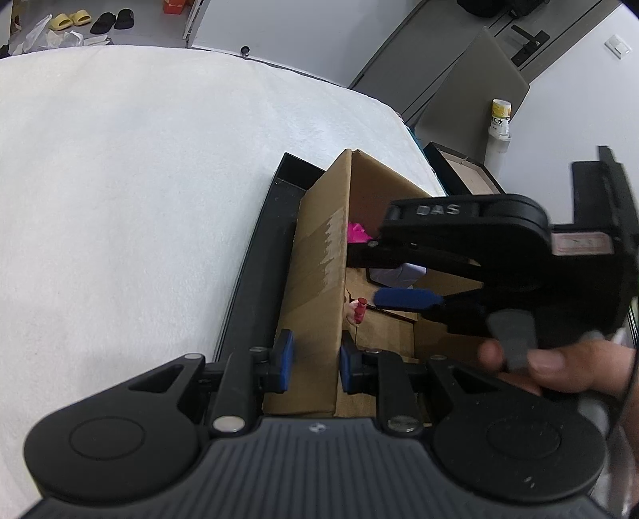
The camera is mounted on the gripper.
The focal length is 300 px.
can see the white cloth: yes
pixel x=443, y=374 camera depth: 0.077 metres
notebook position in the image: can't see any notebook
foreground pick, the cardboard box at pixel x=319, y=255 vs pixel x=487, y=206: pixel x=487, y=206
